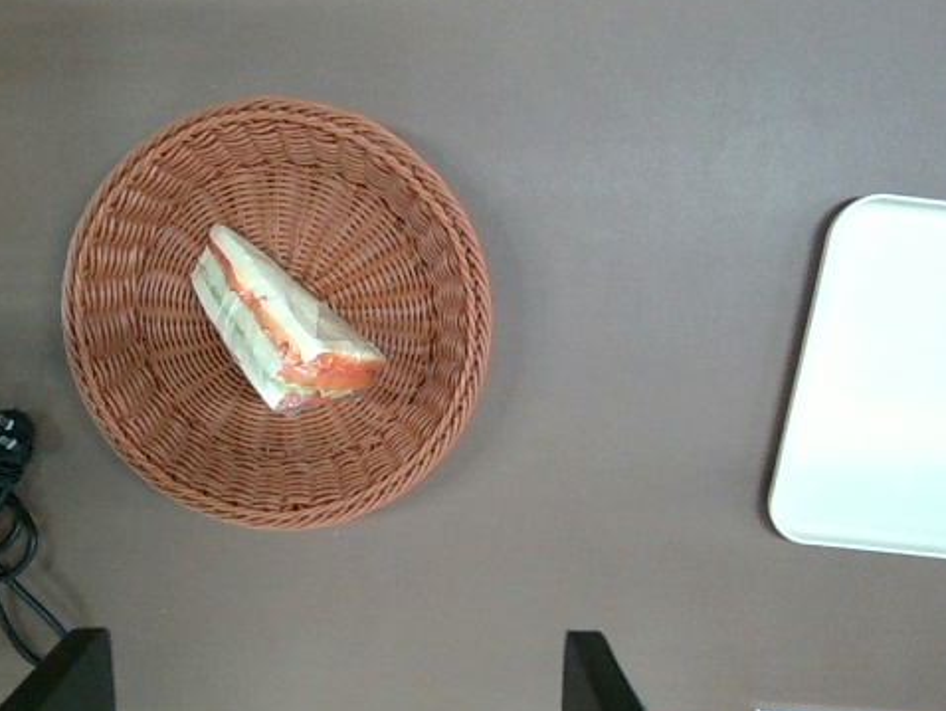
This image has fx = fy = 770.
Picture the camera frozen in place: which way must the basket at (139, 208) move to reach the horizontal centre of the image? Right
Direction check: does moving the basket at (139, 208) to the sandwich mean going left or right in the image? Right
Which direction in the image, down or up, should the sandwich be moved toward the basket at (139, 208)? Up
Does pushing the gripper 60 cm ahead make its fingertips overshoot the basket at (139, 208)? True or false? True
